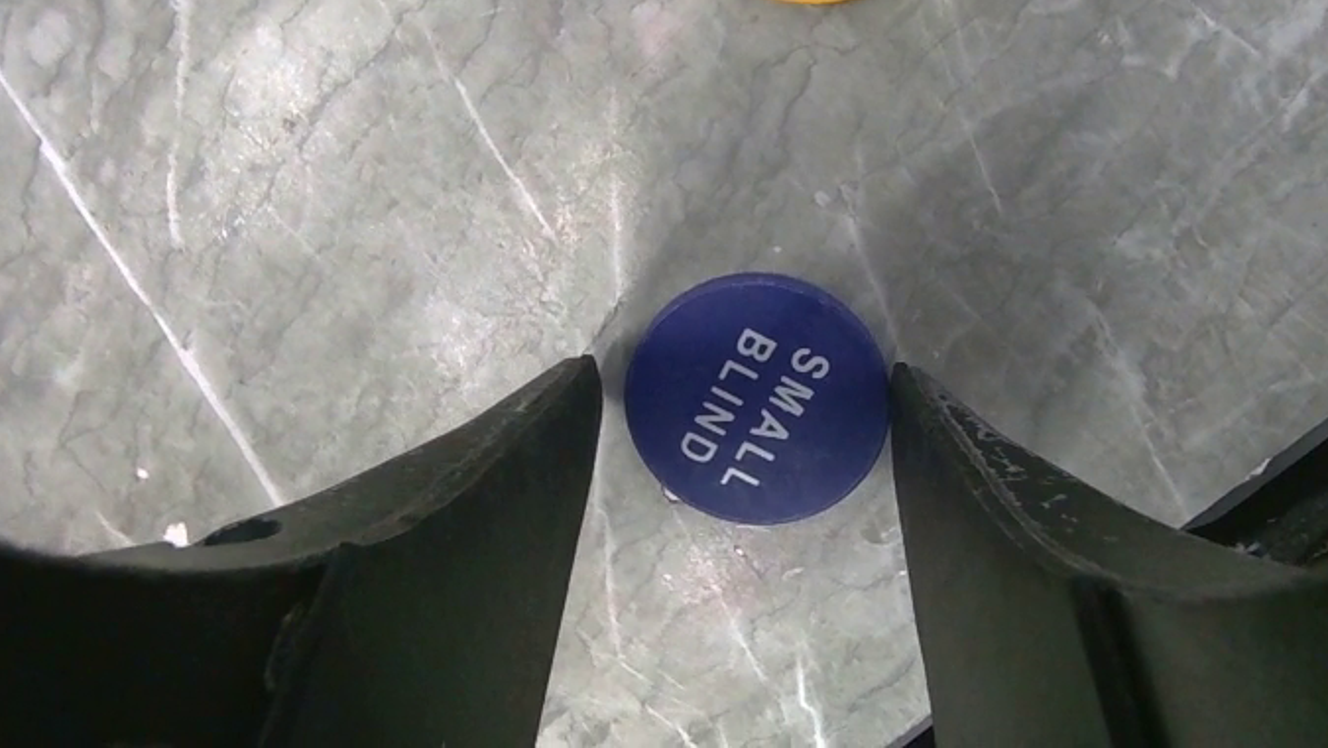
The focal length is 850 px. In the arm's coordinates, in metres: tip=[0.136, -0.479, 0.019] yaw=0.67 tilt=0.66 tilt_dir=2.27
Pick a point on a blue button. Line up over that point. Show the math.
Blue button: at (758, 374)
Going straight down, the gripper lands at: (742, 380)
Gap right in the image ≈ 0.004 m
Gap up in the image ≈ 0.005 m
Image right, in the arm's axes = (cos(yaw), sin(yaw)) = (cos(0.67), sin(0.67)) = (0.784, 0.621)
Image up, in the arm's axes = (-sin(yaw), cos(yaw)) = (-0.621, 0.784)
Move = gap right × image right + gap up × image up = 0.004 × (0.784, 0.621) + 0.005 × (-0.621, 0.784) = (0.000, 0.006) m
Goal = tip + move = (0.136, -0.479) + (0.000, 0.006) = (0.136, -0.473) m
Distance to move = √(0.000² + 0.006²) = 0.006 m
Lined up to begin with (within 0.02 m)? 0.006 < 0.02, so yes
